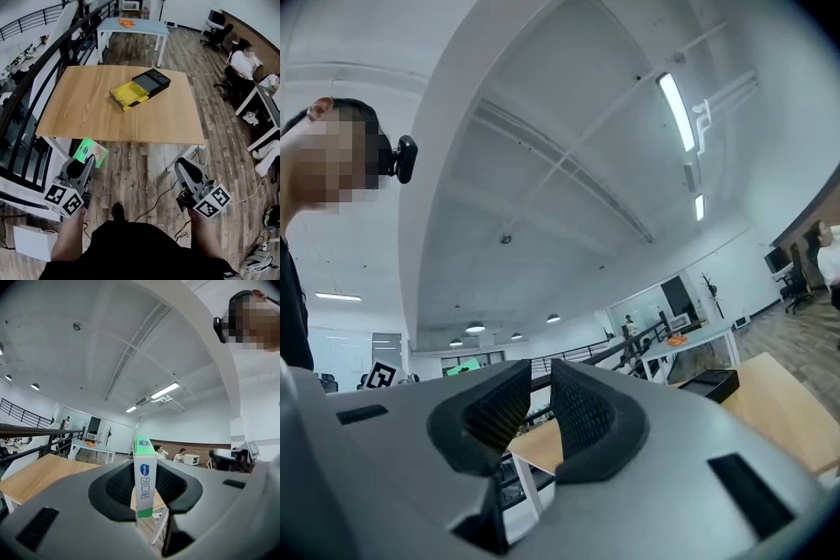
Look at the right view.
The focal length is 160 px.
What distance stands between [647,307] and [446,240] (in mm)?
7450

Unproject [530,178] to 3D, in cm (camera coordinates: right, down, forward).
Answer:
(-42.0, -152.7, 222.6)

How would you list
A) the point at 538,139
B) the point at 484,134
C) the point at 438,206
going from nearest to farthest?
the point at 484,134, the point at 538,139, the point at 438,206

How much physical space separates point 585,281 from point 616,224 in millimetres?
3040

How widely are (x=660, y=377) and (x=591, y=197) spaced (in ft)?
11.44

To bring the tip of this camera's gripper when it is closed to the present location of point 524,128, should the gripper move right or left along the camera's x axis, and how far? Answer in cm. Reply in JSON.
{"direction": "left", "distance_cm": 32.8}

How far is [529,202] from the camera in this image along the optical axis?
252.3cm

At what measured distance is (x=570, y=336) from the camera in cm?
735.7

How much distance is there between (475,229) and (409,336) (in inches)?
137.13

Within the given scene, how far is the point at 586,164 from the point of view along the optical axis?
7.349ft

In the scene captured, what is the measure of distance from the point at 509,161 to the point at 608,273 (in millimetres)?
5133

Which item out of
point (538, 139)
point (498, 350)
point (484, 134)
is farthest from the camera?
point (498, 350)

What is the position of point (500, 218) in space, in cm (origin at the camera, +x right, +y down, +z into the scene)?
(-104.4, -111.1, 271.2)

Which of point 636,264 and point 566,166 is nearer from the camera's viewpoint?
point 566,166

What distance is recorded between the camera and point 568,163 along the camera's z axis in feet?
7.04

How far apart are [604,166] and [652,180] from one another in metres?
1.26

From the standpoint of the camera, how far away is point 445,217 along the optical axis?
2236 mm

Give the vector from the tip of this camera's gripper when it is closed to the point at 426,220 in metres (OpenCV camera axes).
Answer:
(-0.981, -0.516, 0.877)

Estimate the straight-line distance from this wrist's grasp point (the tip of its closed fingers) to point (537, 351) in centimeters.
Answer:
926.8

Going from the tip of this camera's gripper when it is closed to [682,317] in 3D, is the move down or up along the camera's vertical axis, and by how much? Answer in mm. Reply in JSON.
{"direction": "down", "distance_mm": 727}

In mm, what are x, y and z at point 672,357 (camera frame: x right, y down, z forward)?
(2597, 1736, 3293)

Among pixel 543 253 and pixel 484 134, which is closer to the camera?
pixel 484 134

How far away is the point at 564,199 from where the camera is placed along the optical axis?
2.80m

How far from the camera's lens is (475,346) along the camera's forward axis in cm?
669.3

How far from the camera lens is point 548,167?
2153 millimetres

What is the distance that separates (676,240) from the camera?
15.453 feet

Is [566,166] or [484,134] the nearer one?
[484,134]
